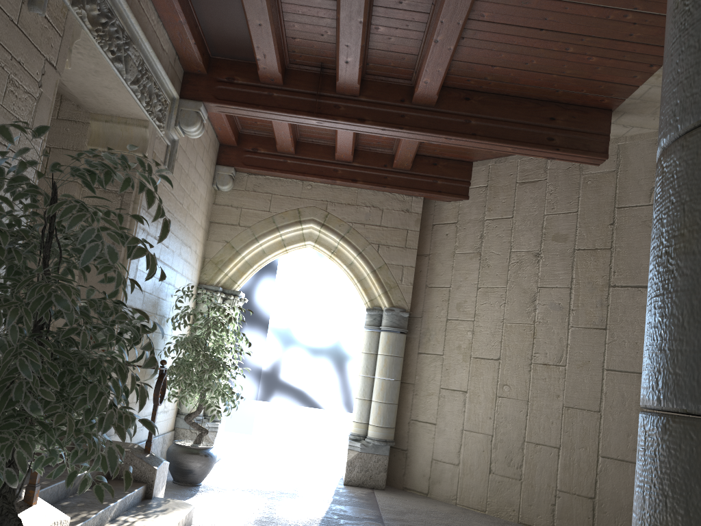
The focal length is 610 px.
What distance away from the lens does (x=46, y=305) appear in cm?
153

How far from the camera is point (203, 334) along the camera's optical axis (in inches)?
199

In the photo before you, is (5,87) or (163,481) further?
(163,481)

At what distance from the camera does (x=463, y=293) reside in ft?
19.5

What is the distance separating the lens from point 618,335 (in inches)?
191

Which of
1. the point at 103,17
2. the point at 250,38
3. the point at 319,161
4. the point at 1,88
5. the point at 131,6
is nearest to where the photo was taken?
the point at 1,88

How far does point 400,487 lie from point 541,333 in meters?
2.09

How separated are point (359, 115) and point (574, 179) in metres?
2.08

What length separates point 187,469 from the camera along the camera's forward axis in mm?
4806

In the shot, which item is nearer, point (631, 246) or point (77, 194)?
point (77, 194)

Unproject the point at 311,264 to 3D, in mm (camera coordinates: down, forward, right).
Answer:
(-360, 8007, -511)

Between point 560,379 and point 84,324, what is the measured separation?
4.35 metres

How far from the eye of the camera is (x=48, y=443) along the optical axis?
63.6 inches

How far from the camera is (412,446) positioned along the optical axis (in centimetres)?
601

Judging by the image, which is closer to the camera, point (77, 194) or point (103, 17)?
point (103, 17)

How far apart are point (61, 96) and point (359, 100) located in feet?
6.87

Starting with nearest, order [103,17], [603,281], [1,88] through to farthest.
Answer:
[1,88] → [103,17] → [603,281]

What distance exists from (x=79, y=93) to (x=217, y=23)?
3.53 feet

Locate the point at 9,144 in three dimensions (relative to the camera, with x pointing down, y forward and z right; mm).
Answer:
(-396, 1634, -918)

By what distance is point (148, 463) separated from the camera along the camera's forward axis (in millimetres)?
3862

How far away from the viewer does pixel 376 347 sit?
20.2 ft

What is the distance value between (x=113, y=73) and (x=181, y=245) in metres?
2.01

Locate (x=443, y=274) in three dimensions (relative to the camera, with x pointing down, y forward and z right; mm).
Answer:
(-165, 6145, 940)
